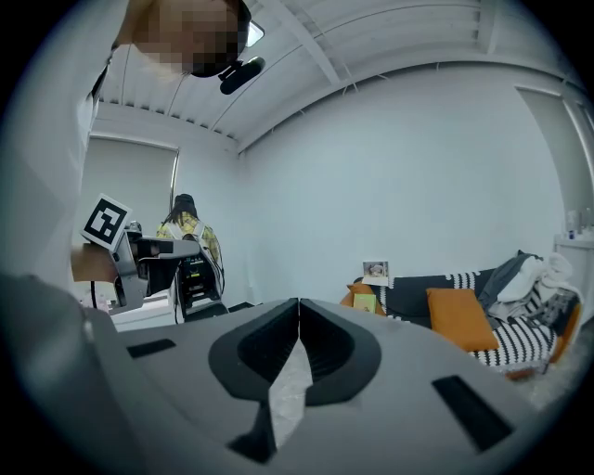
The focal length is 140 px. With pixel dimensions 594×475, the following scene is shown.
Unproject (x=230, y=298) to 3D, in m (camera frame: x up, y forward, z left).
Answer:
(-0.934, 1.944, 1.075)

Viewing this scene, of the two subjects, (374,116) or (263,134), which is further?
(263,134)

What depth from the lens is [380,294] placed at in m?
1.00

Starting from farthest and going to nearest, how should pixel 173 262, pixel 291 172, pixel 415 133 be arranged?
pixel 291 172
pixel 415 133
pixel 173 262

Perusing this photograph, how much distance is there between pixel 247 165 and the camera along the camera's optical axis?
213.8cm

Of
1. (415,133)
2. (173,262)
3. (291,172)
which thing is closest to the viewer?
(173,262)

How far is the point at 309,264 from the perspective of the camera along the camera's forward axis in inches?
59.32

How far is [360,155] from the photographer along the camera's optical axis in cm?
116.7

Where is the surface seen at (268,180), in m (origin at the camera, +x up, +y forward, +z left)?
(0.797, 1.846, 0.439)

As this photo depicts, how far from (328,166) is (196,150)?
2.00 metres

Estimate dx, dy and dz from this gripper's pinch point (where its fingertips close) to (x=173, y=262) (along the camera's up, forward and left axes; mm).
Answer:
(13, 76, 201)

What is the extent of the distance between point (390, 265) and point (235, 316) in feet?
4.16

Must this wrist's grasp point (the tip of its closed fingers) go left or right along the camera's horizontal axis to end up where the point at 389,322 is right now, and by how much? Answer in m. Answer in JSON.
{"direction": "right", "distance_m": 0.058}

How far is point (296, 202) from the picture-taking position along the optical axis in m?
1.59

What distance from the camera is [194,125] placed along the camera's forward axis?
1589mm

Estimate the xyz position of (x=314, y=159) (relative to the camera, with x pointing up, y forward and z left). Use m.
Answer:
(0.881, 1.447, -0.154)

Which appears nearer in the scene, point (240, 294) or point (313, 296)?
point (313, 296)

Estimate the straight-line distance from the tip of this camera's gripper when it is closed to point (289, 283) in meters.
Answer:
1.66

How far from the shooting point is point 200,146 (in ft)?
5.61

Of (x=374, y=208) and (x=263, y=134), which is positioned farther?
(x=263, y=134)

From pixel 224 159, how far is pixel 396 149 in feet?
8.00

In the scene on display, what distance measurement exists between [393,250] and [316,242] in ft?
2.41

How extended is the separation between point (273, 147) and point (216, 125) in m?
1.15

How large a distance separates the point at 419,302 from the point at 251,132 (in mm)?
3072

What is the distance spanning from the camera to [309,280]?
151.3 cm

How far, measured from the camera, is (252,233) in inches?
80.18

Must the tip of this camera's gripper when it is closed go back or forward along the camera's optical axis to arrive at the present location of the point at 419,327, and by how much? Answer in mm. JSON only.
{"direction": "back", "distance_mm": 52}
